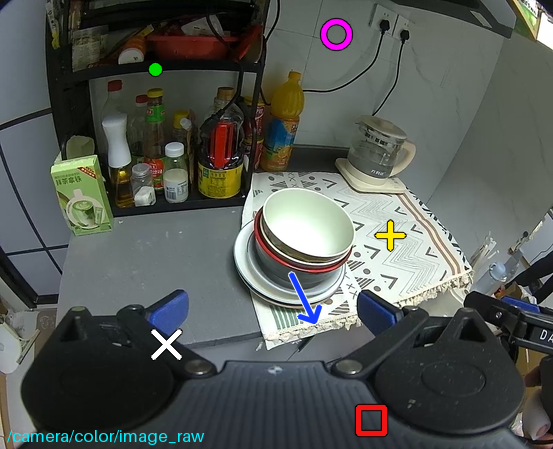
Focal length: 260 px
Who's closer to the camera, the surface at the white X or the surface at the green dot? surface at the white X
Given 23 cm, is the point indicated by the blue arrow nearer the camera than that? Nope.
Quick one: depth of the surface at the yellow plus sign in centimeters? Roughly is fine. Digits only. 63
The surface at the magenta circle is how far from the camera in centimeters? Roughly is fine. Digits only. 53
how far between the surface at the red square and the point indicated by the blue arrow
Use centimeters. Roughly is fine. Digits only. 41
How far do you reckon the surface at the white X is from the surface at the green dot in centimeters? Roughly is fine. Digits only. 45
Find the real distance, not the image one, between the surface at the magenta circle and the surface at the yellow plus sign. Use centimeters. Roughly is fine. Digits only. 57
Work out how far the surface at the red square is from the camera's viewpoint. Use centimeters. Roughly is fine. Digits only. 4
